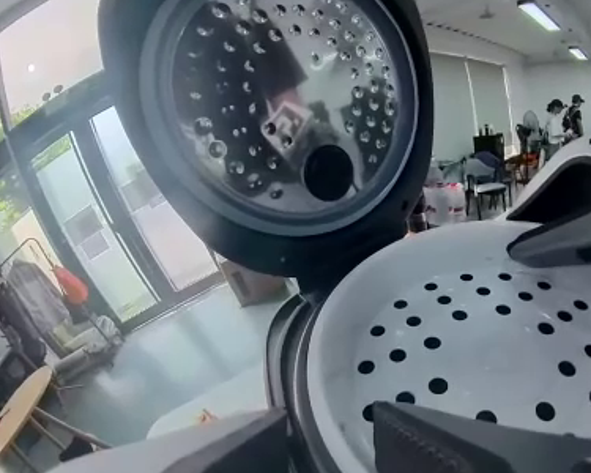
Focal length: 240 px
Quick one: point [189, 199] or point [245, 330], which is farther out from the camera?
point [245, 330]
Say which is more distant from the camera: point [397, 276] or point [426, 155].
point [426, 155]
Distance between point [397, 276] and point [371, 208] please
In metres, please.
around 0.084 m
